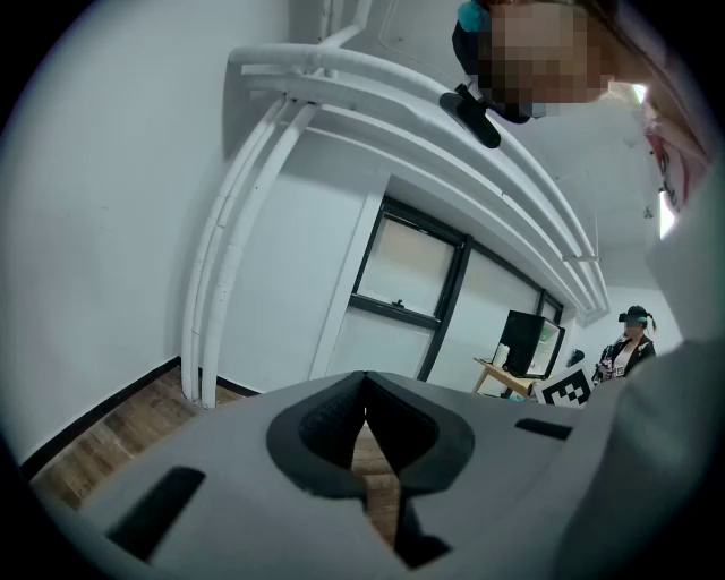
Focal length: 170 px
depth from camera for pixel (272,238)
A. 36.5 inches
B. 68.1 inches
A.
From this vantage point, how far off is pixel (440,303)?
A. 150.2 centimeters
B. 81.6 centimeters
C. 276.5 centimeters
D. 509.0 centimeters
A.
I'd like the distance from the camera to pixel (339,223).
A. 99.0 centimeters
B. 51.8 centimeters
A.
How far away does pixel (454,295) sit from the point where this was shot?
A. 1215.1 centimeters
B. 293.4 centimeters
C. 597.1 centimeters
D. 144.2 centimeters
D.
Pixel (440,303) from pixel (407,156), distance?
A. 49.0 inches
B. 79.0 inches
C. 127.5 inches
A.
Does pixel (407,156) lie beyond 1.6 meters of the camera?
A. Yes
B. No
B.
